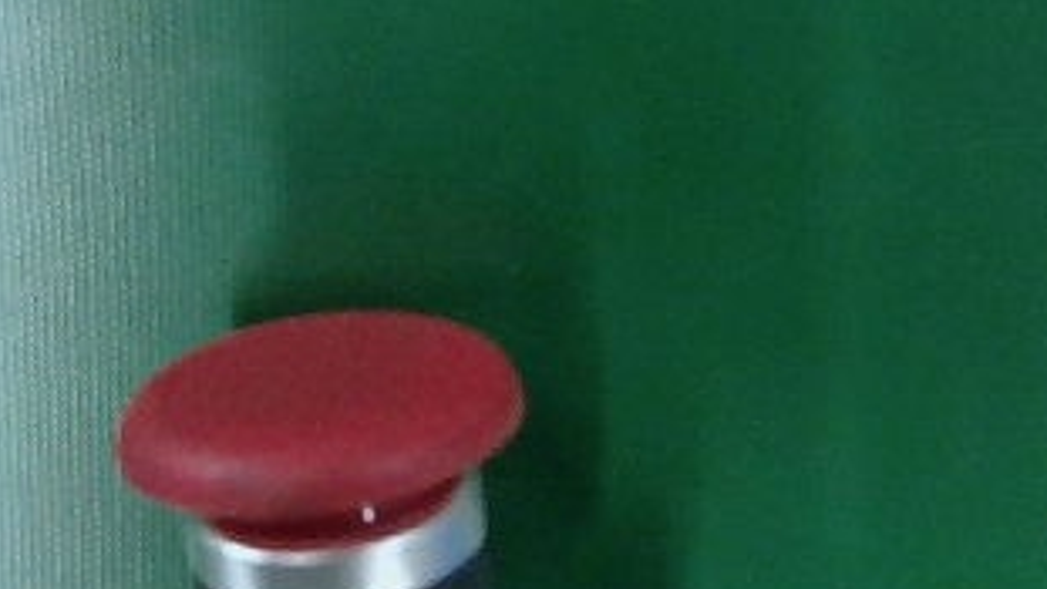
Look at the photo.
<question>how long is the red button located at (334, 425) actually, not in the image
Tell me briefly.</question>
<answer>Roughly 38 millimeters.</answer>
